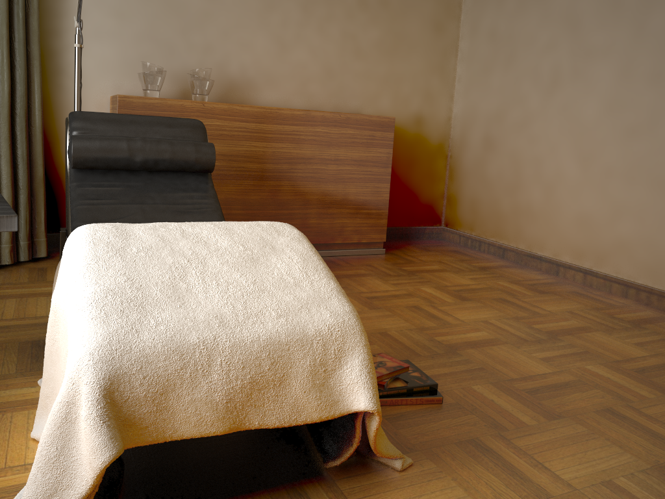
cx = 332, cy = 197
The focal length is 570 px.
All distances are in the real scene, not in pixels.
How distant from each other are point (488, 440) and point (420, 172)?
296 centimetres

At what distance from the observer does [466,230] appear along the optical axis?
167 inches

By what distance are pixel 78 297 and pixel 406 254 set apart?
9.30ft

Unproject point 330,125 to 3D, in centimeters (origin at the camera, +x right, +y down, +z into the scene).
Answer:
(-1, -44, 348)

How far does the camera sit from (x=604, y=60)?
10.5ft

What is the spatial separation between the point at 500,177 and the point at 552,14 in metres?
1.09

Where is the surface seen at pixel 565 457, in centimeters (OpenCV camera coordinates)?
(59, 66, 146)

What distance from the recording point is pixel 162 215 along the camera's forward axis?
2207 mm

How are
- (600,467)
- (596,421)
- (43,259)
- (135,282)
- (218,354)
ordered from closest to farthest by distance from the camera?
(218,354) → (135,282) → (600,467) → (596,421) → (43,259)

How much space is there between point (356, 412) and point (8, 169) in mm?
2334

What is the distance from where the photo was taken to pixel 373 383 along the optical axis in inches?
48.6

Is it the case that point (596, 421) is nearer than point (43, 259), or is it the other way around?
point (596, 421)

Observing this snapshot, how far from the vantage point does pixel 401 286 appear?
3009 mm

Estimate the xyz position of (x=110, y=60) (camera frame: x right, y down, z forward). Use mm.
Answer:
(-1279, -788, 3299)

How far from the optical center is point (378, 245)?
3776 mm

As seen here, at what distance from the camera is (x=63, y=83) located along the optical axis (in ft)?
10.5

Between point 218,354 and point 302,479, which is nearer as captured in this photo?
point 218,354

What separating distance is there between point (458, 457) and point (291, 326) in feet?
1.90

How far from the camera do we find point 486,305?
2768 mm

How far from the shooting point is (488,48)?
13.3 ft

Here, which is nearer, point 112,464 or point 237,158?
point 112,464

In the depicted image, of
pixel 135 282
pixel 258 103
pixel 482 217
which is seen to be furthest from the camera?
pixel 482 217

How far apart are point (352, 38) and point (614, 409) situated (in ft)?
9.51
